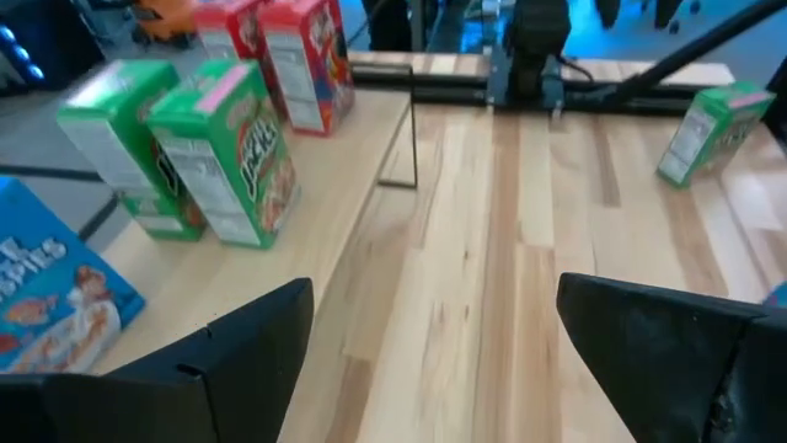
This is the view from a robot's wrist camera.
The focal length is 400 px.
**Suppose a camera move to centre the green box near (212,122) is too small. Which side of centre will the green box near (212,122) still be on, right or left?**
Left

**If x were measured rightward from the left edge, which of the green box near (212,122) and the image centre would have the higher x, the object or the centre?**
The centre

